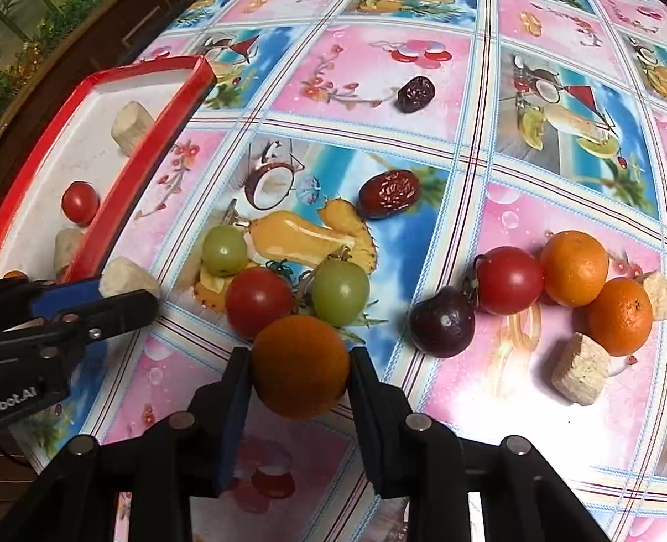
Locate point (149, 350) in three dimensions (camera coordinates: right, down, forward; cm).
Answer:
(-10.2, 4.5, 16.7)

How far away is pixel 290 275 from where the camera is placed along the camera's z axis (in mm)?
167

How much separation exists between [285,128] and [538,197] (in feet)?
0.52

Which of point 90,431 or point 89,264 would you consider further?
point 89,264

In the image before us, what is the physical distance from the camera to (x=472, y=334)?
0.12m

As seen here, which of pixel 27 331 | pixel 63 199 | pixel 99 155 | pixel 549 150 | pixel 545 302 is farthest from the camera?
pixel 99 155

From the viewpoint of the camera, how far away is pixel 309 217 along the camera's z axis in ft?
0.58

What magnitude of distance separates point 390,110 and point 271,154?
7.9 cm

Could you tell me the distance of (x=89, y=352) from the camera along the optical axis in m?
0.17

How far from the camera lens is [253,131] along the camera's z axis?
20.8cm

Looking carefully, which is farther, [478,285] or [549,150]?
[549,150]

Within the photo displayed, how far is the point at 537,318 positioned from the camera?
13.7 cm

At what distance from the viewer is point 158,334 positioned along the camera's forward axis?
0.555 feet

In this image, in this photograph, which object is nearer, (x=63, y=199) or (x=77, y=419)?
(x=77, y=419)

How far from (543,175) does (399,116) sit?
9.3 centimetres

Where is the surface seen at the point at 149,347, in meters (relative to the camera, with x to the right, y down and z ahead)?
(-0.103, 0.043, 0.168)

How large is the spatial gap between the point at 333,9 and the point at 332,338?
1.023ft

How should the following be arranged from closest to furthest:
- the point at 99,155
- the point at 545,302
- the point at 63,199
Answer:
the point at 545,302 → the point at 63,199 → the point at 99,155

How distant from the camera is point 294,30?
0.25 meters

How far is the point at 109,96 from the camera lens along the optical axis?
28.3 cm

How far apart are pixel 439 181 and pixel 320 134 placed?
0.08 m

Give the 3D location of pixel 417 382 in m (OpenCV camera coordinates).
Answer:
(0.037, 0.047, 0.138)

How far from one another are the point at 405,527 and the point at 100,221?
0.24 m
